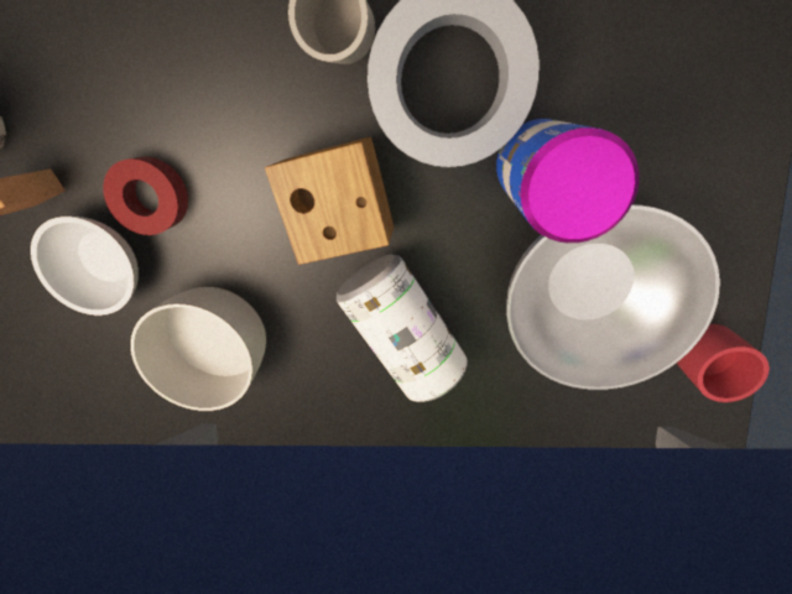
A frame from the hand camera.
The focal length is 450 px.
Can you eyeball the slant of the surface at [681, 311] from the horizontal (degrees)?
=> 54°
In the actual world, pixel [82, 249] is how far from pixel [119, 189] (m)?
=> 0.09 m
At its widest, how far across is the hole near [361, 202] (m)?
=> 0.01 m
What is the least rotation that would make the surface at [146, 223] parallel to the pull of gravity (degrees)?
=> 88°
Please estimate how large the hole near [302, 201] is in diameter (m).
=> 0.02 m
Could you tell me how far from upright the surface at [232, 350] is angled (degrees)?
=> 90°
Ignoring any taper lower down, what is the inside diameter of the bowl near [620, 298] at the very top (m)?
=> 0.16 m
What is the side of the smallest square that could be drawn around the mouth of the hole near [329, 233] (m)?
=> 0.01 m
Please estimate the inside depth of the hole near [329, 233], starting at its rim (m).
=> 0.01 m
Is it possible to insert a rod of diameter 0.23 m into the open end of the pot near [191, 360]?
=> no
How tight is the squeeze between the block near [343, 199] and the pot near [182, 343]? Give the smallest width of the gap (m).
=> 0.09 m
